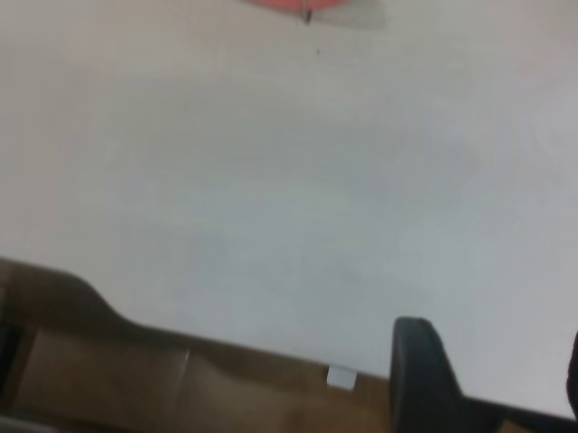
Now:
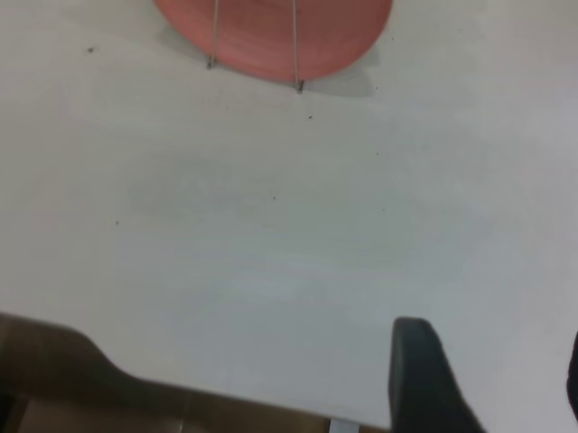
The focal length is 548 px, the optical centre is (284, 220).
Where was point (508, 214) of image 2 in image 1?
[522, 158]
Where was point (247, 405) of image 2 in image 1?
[248, 350]
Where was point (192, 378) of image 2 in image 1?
[193, 324]
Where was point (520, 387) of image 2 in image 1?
[523, 336]
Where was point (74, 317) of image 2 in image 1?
[73, 262]
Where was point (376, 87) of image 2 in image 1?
[389, 18]
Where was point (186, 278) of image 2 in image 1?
[186, 223]
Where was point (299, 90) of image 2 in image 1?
[306, 20]
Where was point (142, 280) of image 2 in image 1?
[141, 225]
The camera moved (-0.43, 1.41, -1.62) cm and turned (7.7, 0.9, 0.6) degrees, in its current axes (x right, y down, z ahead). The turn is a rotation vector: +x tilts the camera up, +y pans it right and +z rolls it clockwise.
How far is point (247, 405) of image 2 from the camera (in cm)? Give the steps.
Match in image 1: (248, 350)
Lens distortion: small
With the camera's turn undone = (248, 350) rotated by (-7.7, -0.9, -0.6) degrees = (239, 432)
Shift in y = 432 − 405 = 27 px
Pixels from centre = 432 − 220 = 212 px
Depth = (focal length × move down − pixels from centre × move ahead) / shift = (548 × 1.41 − 212 × (-1.62)) / 27 = (772.68 − (-343.44)) / 27 = 1116.12 / 27 = 41.3 cm
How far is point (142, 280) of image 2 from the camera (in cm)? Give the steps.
Match in image 1: (141, 225)
Lens distortion: small
With the camera's turn undone = (141, 225) rotated by (-7.7, -0.9, -0.6) degrees = (131, 301)
Shift in y = 301 − 280 = 21 px
Pixels from centre = 301 − 220 = 81 px
Depth = (focal length × move down − pixels from centre × move ahead) / shift = (548 × 1.41 − 81 × (-1.62)) / 21 = (772.68 − (-131.22)) / 21 = 903.9 / 21 = 43.0 cm
